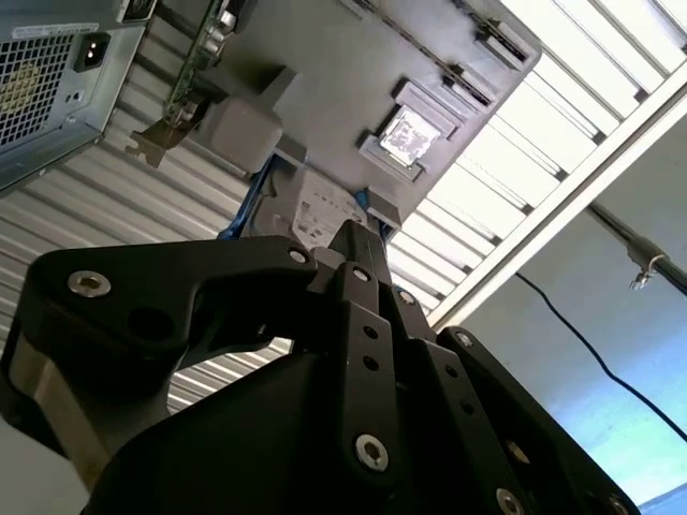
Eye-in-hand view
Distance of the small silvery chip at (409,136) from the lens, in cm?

32.6

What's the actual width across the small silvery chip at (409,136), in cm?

3.6

